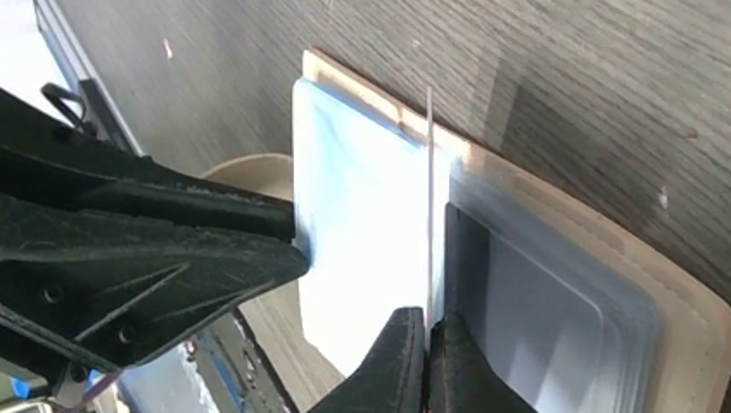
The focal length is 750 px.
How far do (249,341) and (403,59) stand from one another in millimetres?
231

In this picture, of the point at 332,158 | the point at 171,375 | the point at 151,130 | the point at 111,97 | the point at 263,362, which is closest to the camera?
the point at 332,158

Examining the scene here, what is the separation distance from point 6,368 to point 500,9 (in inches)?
7.70

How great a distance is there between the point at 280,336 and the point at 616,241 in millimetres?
223

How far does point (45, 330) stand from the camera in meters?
0.24

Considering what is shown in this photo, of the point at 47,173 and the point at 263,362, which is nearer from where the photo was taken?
the point at 47,173

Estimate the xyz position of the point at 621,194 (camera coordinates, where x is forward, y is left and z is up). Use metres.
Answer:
(0.130, -0.046, 0.002)

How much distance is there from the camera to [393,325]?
0.426 feet

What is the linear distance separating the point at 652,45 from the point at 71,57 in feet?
1.95

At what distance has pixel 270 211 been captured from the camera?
0.807ft

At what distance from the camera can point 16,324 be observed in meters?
0.24

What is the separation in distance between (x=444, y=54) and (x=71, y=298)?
14.7 centimetres

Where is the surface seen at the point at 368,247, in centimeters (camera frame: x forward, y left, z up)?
(20.5, -0.2, -1.1)

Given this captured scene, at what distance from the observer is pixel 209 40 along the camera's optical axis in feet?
1.03

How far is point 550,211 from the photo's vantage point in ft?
0.47

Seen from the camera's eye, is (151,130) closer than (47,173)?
No

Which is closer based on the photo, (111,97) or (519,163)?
(519,163)

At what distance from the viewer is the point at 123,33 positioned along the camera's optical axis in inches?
17.90

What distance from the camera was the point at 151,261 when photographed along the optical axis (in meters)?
0.23

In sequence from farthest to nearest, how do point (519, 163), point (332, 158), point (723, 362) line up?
point (332, 158)
point (519, 163)
point (723, 362)

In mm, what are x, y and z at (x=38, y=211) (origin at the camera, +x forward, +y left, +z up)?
(225, 93, -2)

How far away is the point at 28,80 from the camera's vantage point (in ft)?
2.55
